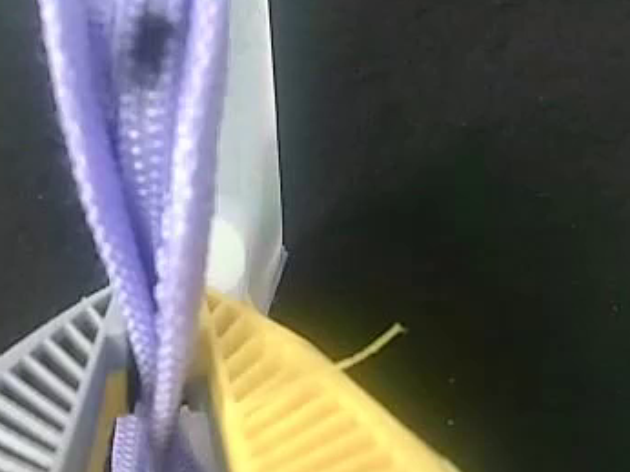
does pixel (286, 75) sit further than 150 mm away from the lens yes
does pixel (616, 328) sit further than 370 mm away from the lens no
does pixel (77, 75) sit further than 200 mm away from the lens no
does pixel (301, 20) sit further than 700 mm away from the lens no
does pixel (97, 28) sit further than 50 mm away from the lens yes
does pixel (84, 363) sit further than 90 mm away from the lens yes
